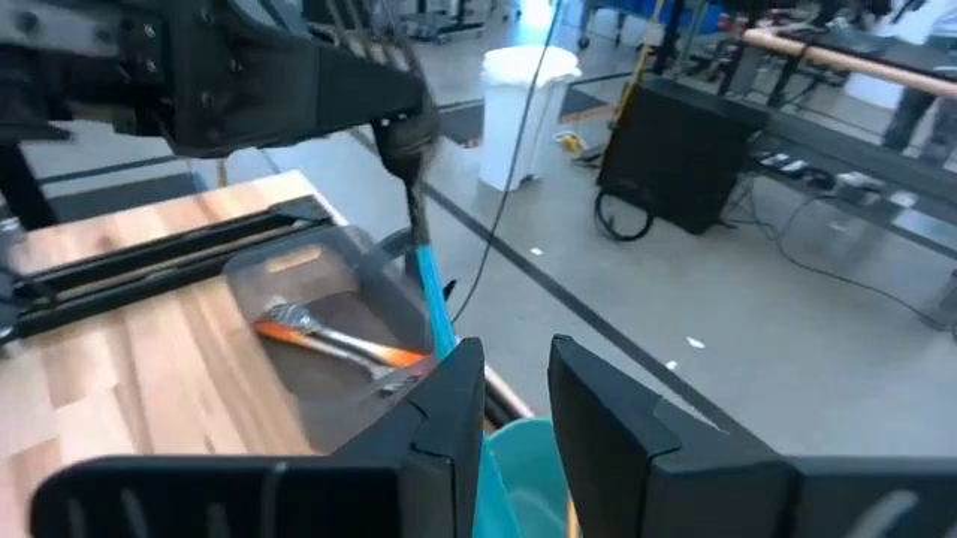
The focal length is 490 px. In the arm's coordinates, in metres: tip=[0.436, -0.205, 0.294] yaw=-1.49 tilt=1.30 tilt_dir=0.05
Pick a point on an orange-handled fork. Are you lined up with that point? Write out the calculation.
Orange-handled fork: at (359, 345)
Where the gripper would land, going straight down: below the image
Offset right in the image ≈ -0.096 m
Offset up in the image ≈ 0.259 m
Image right, in the arm's axes = (cos(yaw), sin(yaw)) = (cos(-1.49), sin(-1.49)) = (0.081, -0.997)
Image up, in the arm's axes = (-sin(yaw), cos(yaw)) = (0.997, 0.081)
Move = offset right × image right + offset up × image up = -0.096 × (0.081, -0.997) + 0.259 × (0.997, 0.081) = (0.250, 0.117) m
New position = tip + move = (0.436, -0.205) + (0.250, 0.117) = (0.686, -0.088) m
Length of the move = √(0.250² + 0.117²) = 0.276 m
Lined up (within 0.02 m)? 0.276 ≥ 0.02, so no
